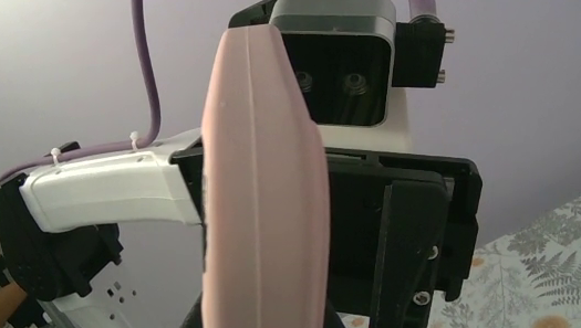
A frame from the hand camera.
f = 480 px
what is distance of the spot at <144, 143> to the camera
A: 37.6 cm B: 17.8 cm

A

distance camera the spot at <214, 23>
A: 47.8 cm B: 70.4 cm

B

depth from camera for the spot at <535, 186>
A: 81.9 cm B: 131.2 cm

A

